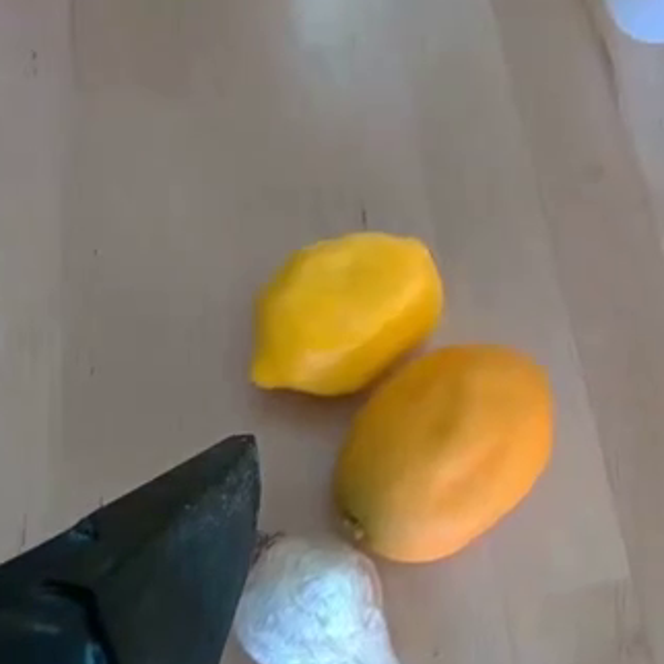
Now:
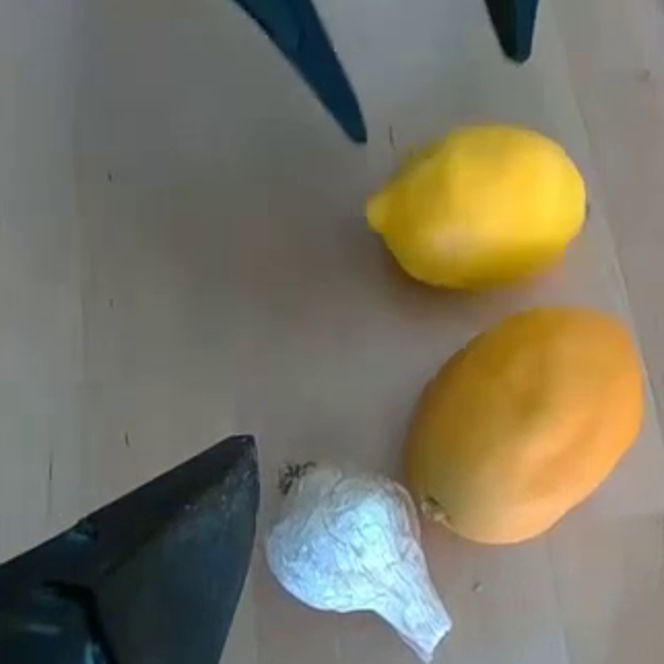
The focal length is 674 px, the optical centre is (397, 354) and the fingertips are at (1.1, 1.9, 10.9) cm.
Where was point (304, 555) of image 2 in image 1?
[270, 625]
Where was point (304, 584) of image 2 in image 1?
[269, 653]
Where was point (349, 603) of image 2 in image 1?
out of view
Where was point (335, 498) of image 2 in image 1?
[301, 568]
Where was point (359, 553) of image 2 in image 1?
[324, 623]
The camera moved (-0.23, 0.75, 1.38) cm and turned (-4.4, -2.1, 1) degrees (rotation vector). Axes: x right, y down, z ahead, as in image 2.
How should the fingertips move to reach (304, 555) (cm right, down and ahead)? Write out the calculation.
In image 1: (270, 625)
Lens distortion: small
With the camera's turn undone = (270, 625) rotated by (4.4, 2.1, -1) degrees = (303, 567)
Parallax in y = 567 − 555 = 12 px
Pixels from centre = 567 − 354 = 213 px
Depth = (focal length × move down − pixels from centre × move ahead) / parallax = (674 × 0.75 − 213 × 1.38) / 12 = (505.5 − 293.94) / 12 = 211.56 / 12 = 17.6 cm
Right of the camera = (x − centre x) × depth / focal length = (304 − 397) × 17.6 / 674 = -2.4 cm
Down from the camera = (y − centre y) × depth / focal length = (555 − 354) × 17.6 / 674 = 5.2 cm
Offset = (right, down, depth) − fingertips = (-2.4, 5.2, 17.6) − (1.1, 1.9, 10.9) = (-3.5, 3.3, 6.7) cm
Between the fingers? no
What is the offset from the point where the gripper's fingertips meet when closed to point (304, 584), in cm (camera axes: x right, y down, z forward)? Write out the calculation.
In image 1: (269, 653)
Lens distortion: small
With the camera's turn undone = (269, 653) rotated by (4.4, 2.1, -1) degrees = (302, 593)
Parallax in y = 593 − 584 = 9 px, too small to triangulate
Depth by eye ≈ 17.4 cm
Right of the camera = (x − centre x) × depth / focal length = (304 − 397) × 17.4 / 674 = -2.4 cm
Down from the camera = (y − centre y) × depth / focal length = (584 − 354) × 17.4 / 674 = 5.9 cm
Offset = (right, down, depth) − fingertips = (-2.4, 5.9, 17.4) − (1.1, 1.9, 10.9) = (-3.5, 4.0, 6.5) cm
Between the fingers? no
